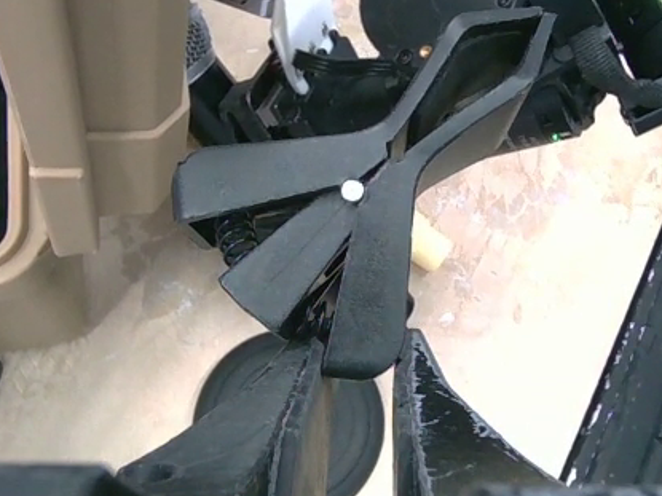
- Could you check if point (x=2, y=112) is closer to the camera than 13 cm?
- nope
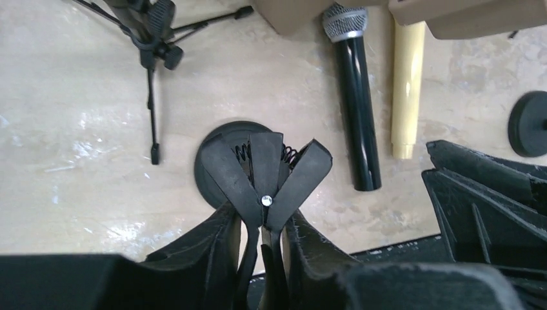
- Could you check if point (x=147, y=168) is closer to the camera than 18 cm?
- nope
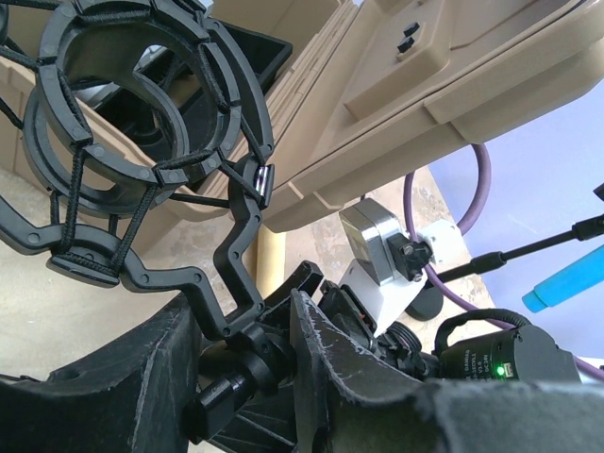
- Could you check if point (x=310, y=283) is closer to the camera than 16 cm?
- nope
